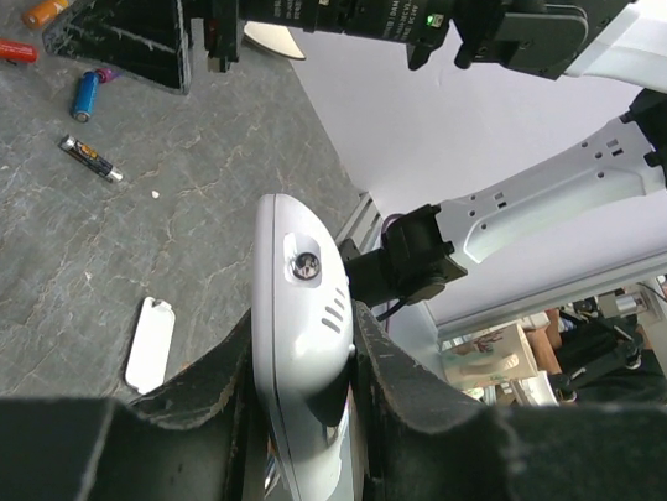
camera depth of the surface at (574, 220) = 0.792 metres.
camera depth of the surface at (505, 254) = 0.838 metres.
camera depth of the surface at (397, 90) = 0.770 metres.
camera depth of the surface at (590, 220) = 0.788 metres.
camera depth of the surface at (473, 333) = 0.895 metres.
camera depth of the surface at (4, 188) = 0.253 metres.
